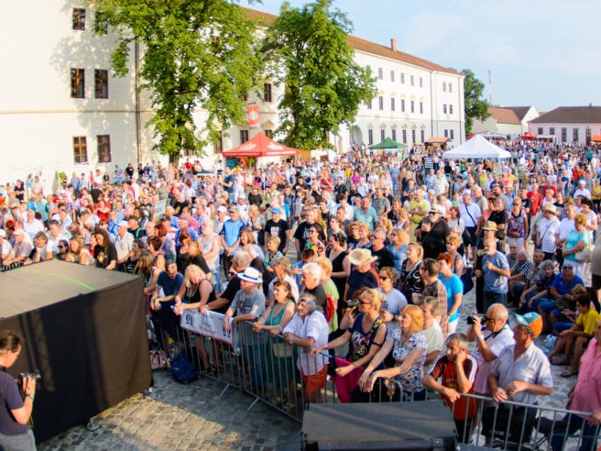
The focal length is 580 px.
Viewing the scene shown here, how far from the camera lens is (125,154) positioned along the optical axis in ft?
114

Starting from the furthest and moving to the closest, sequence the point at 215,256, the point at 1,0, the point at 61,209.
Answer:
the point at 1,0 → the point at 61,209 → the point at 215,256

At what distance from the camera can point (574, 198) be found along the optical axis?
11.8 metres

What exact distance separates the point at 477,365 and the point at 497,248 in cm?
358

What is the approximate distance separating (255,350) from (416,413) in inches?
125

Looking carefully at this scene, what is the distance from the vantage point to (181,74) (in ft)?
104

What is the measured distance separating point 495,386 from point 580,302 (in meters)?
2.63

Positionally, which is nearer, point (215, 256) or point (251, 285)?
point (251, 285)

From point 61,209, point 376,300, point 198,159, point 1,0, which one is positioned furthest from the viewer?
point 198,159

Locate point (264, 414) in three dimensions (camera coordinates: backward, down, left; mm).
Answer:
(-6362, 2050, 391)

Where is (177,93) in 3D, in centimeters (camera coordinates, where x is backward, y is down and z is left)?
(-3209, -723, 677)

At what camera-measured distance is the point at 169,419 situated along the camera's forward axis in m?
6.36

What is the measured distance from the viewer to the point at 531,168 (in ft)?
94.5

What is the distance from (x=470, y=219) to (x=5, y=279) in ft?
25.7

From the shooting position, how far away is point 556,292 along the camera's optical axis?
7752 mm

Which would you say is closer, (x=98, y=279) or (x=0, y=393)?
(x=0, y=393)

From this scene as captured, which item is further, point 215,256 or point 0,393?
point 215,256

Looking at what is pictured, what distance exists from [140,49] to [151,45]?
3.90 meters

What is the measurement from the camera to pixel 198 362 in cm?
754

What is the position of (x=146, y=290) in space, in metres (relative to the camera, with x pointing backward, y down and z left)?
(-8.19, 0.90, 2.15)

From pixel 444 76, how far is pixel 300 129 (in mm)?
41317

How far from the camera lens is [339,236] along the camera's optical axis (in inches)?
331

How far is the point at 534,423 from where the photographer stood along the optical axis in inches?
189
